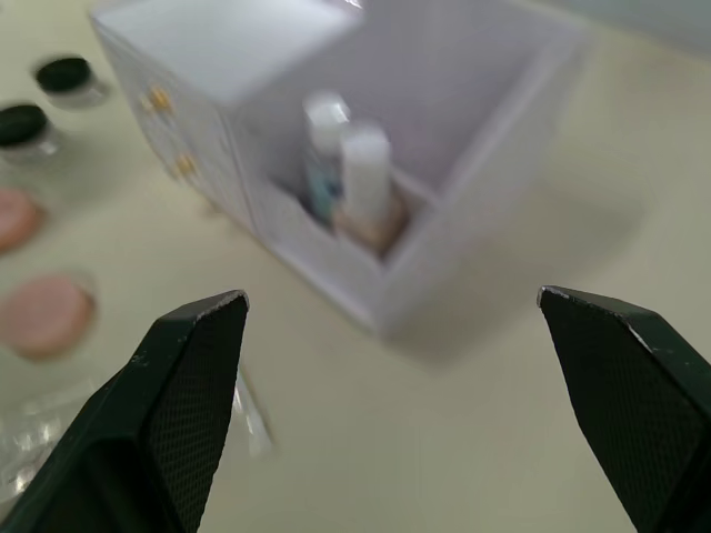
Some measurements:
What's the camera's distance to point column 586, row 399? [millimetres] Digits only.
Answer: 84
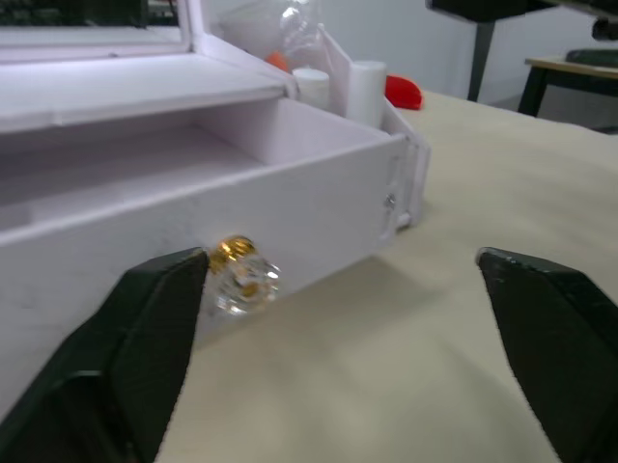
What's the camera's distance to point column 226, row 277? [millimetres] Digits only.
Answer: 108
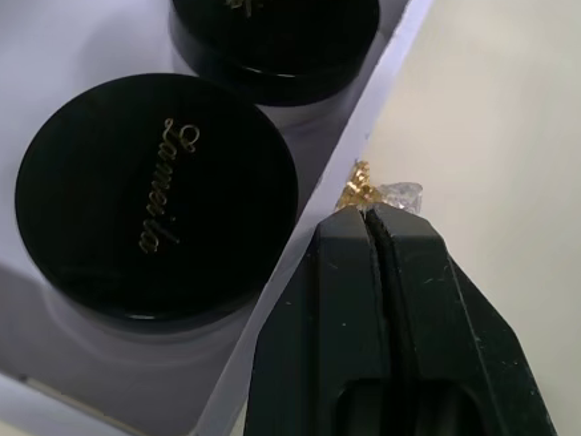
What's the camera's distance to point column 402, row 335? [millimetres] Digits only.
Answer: 62
